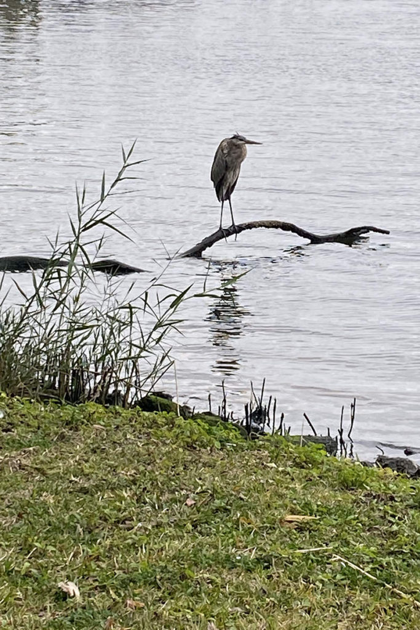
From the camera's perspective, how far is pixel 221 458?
11.0 m

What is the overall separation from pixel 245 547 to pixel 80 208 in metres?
5.06

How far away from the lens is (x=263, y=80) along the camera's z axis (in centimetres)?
6344

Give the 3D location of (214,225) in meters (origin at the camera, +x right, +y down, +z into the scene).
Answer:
(0.07, -1.34, 32.53)

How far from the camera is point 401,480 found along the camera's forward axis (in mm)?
11102

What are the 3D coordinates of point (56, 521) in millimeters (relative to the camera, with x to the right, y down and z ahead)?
(-630, 848, 8906)

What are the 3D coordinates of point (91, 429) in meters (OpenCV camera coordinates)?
(-0.63, 0.61, 11.51)

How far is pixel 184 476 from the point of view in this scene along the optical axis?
10.2m

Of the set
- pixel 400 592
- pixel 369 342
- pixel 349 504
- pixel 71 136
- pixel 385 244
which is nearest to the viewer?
pixel 400 592

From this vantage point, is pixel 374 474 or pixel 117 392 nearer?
pixel 374 474

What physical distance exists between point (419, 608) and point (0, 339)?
19.0 ft

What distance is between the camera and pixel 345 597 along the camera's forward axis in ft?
26.3

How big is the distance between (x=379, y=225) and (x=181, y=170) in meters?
8.13

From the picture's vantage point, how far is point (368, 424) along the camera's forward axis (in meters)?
16.2

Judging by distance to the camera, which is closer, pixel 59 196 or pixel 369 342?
pixel 369 342

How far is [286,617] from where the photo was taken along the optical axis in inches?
300

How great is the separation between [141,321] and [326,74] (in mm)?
45656

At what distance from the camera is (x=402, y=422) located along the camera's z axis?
16.4 meters

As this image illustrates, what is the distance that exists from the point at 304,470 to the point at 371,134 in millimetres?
36907

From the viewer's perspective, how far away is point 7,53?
7106cm

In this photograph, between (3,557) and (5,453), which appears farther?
(5,453)

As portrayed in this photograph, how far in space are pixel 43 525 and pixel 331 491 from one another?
184 cm

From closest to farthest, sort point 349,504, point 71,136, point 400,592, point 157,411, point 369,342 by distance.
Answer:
1. point 400,592
2. point 349,504
3. point 157,411
4. point 369,342
5. point 71,136
